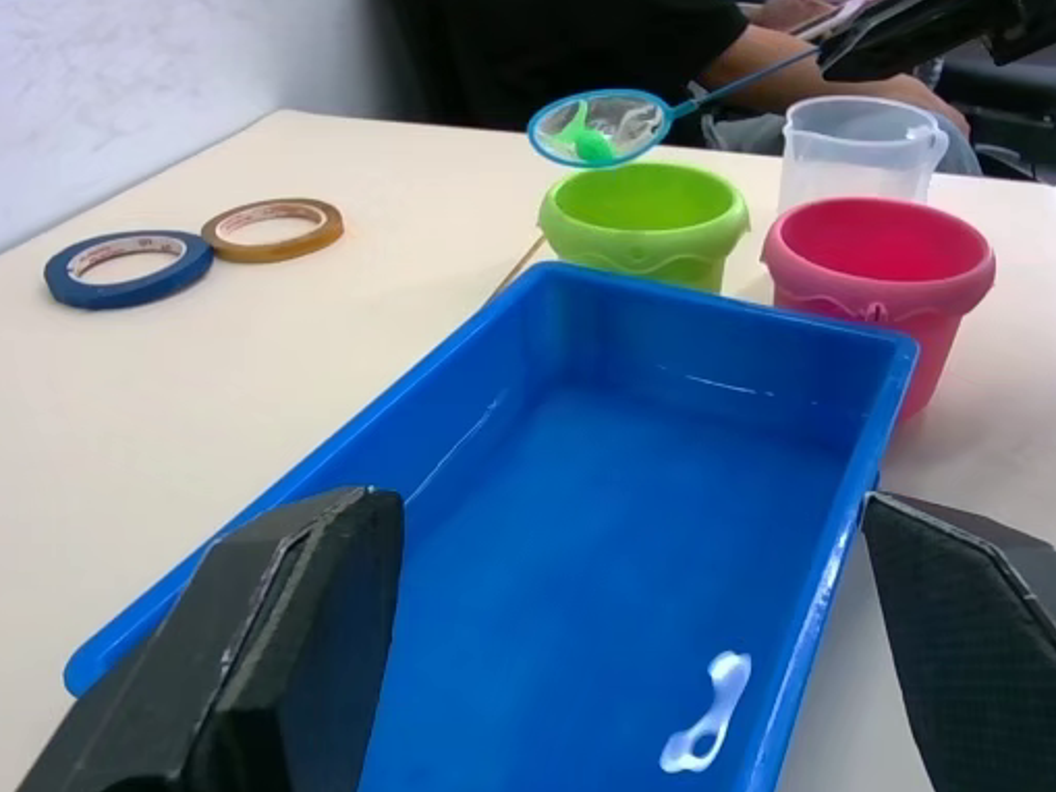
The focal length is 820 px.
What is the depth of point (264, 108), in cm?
81.8
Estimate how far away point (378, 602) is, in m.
0.086
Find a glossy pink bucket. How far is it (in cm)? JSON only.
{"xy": [899, 264], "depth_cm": 40.8}
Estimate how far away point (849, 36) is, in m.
0.381
